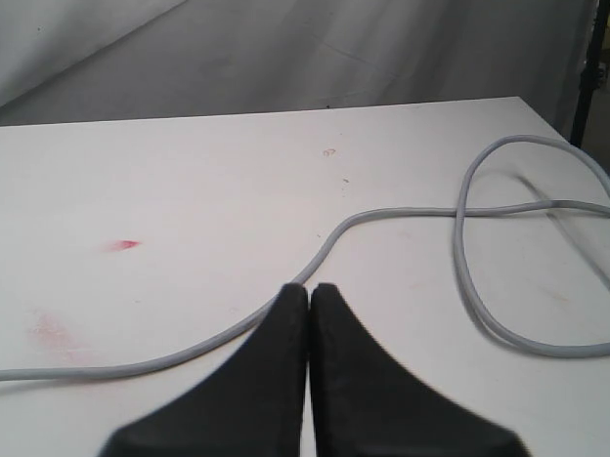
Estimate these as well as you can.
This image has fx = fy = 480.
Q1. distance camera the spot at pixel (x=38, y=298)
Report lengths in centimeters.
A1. 38.7 cm

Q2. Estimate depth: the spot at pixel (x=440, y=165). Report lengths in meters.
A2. 0.534 m

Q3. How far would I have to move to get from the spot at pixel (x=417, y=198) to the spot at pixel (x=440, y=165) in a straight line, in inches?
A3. 3.0 in

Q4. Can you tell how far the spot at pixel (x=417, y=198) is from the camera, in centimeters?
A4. 48.1 cm

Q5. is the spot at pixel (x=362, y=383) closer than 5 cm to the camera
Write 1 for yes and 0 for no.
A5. 0

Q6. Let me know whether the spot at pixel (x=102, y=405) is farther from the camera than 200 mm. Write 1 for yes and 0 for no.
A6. 1

